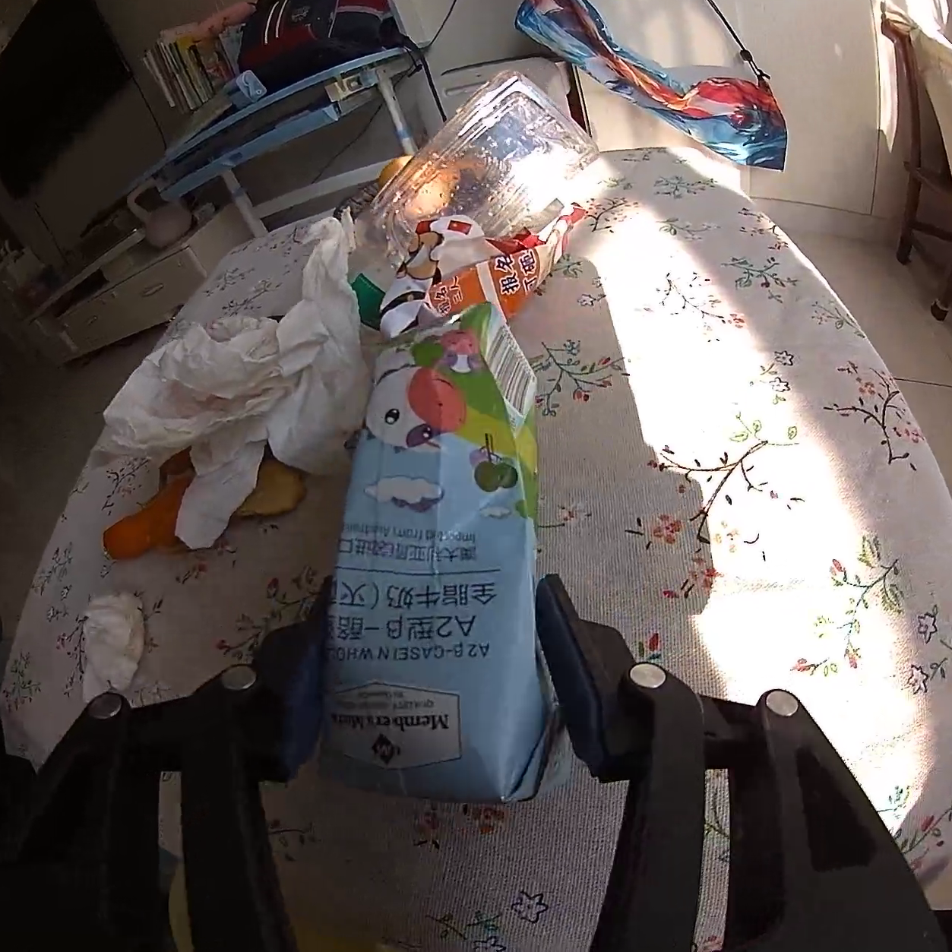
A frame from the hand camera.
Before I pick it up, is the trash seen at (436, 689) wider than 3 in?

nope

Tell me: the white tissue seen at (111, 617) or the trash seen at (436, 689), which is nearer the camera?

trash

